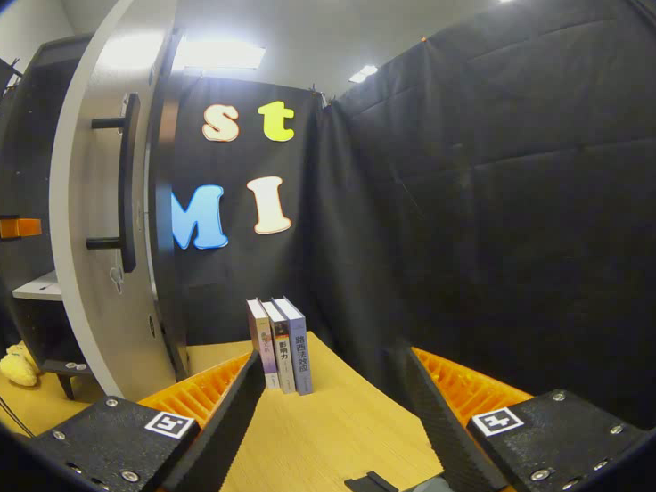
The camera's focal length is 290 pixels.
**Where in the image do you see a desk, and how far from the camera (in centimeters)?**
x=314, y=443, 17.9 cm

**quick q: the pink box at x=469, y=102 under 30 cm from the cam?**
I don't see the pink box anywhere in the frame.

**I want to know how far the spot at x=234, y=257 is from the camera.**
Around 42.2 cm.

